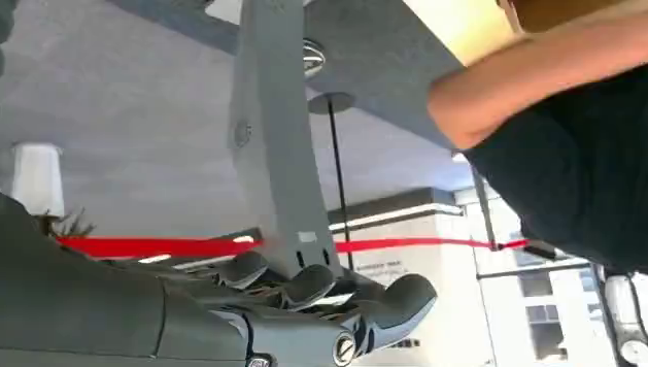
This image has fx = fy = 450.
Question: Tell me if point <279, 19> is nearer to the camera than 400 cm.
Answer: yep

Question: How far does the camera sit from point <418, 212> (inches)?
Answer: roughly 203.6 in

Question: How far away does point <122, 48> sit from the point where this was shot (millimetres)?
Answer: roughly 1711 mm

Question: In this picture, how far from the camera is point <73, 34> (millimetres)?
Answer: roughly 1579 mm

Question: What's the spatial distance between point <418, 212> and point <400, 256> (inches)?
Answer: roughly 21.6 in

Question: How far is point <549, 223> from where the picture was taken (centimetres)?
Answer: roughly 68.5 cm

